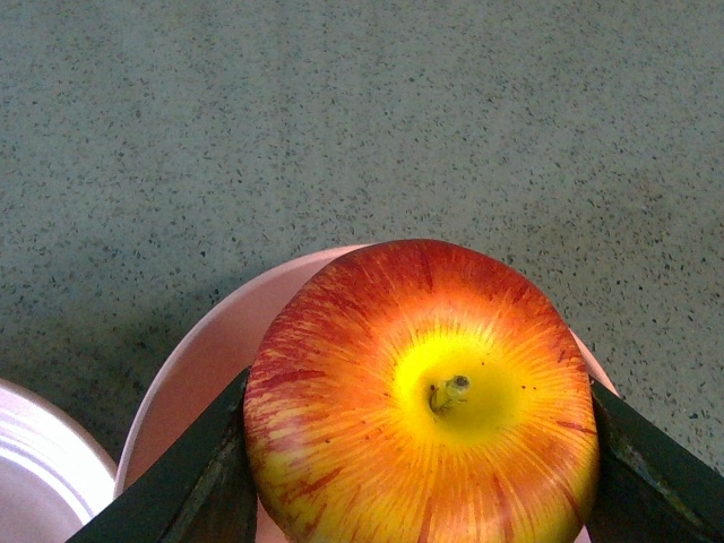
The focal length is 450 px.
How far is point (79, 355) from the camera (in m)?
0.167
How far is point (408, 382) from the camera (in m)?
0.074
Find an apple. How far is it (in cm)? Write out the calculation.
Pixel: (419, 410)
Edges: (246, 391), (589, 391)
Span in pixels = 589 - 246 = 343 px
Physical span: about 6.0 cm
Depth = focal length * physical span / span in pixels = 450 * 6.0 / 343 = 7.9 cm
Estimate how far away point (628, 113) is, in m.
0.268
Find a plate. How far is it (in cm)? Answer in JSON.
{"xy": [220, 345], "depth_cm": 12.4}
